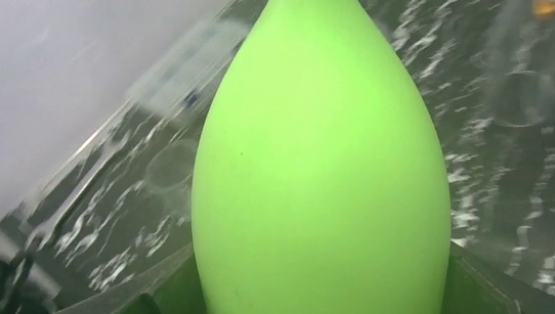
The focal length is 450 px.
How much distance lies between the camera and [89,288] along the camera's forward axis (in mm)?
589

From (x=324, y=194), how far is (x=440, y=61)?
0.562 m

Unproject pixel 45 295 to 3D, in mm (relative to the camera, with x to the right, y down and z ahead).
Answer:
(-306, 185, 612)

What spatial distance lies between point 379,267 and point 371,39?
0.169 ft

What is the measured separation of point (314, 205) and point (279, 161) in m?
0.012

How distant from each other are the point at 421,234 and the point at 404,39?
60.6 centimetres

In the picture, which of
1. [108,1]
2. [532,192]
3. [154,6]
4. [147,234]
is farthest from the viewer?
[154,6]

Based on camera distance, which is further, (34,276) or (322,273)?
(34,276)

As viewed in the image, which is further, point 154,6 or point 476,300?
point 154,6

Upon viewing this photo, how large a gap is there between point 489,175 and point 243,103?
0.431 m

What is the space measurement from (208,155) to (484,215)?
40.2 centimetres

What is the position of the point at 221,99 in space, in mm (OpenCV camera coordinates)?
(-12, -13, 106)

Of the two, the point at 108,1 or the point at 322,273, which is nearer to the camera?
the point at 322,273

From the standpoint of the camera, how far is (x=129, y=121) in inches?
31.26

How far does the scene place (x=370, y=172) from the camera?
91 mm

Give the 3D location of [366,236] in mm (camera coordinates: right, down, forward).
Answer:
(19, 17, 92)

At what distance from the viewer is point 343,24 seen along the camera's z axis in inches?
3.88

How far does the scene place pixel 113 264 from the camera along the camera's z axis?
0.600m

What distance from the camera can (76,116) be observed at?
34.28 inches

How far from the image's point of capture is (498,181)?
449mm

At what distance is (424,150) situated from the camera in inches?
3.91

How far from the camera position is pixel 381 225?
3.64 inches

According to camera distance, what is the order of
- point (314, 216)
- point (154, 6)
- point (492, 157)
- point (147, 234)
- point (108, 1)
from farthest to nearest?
point (154, 6)
point (108, 1)
point (147, 234)
point (492, 157)
point (314, 216)
